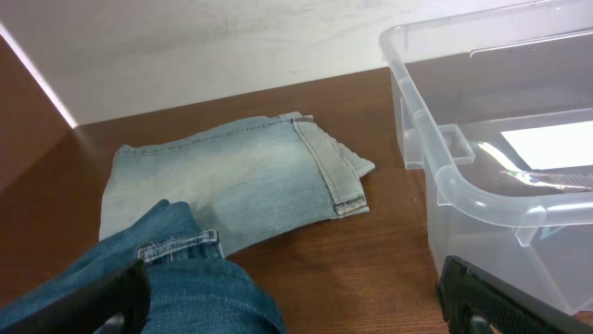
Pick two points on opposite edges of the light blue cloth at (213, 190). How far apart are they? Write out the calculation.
True size ~ 31.3 cm
Edge pixels: (101, 216), (360, 158)
Size in the image = sqrt((360 - 101)**2 + (216 - 158)**2) = 265 px
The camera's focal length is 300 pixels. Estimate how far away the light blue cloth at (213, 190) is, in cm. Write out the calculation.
Distance from the camera = focal length * true size / size in the image = 300 * 31.3 / 265 = 35.4 cm
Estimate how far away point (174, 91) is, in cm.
63.0
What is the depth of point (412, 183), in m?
0.332
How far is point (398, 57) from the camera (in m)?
0.272
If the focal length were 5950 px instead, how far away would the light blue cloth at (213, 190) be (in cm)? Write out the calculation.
Distance from the camera = focal length * true size / size in the image = 5950 * 31.3 / 265 = 702.8 cm
